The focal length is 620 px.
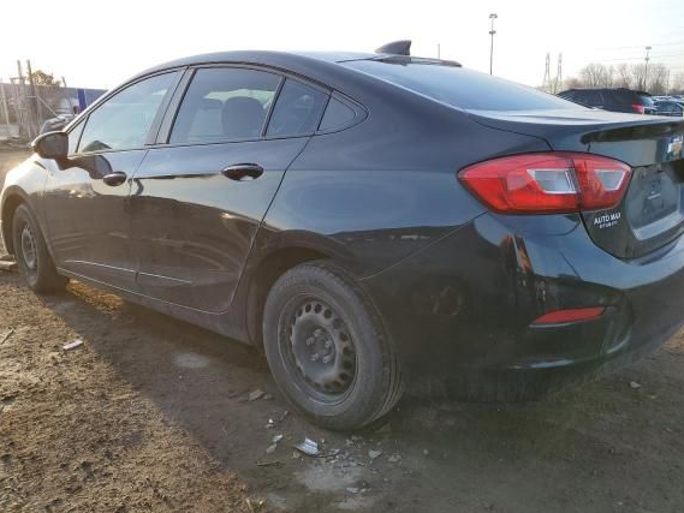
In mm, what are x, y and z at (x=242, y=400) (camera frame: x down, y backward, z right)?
(717, -3089, -496)

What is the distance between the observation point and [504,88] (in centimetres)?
313

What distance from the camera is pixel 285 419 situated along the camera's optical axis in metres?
2.88

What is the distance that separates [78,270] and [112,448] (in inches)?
72.5

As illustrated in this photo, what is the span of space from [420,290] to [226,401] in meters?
1.34

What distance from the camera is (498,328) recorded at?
213 cm

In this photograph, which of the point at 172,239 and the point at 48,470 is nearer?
the point at 48,470

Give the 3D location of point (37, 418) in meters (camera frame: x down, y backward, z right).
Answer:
(0.77, -2.94, -1.44)

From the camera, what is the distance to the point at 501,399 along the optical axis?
2.24 m

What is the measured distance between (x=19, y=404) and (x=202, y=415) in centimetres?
95

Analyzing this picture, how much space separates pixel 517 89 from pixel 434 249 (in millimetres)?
1434

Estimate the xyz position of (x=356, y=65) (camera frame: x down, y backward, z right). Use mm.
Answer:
(-881, -2862, 66)

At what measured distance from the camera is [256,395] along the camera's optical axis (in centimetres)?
312

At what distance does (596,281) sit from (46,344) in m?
3.27

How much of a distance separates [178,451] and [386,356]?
0.99 m

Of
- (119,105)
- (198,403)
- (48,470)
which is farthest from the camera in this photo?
(119,105)

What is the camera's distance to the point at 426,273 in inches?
87.5

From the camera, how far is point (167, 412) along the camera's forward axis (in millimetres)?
2984

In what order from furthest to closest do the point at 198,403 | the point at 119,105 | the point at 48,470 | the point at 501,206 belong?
the point at 119,105 > the point at 198,403 > the point at 48,470 > the point at 501,206

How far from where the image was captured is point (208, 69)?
131 inches

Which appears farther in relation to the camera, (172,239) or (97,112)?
(97,112)

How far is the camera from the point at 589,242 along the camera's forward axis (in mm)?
2125
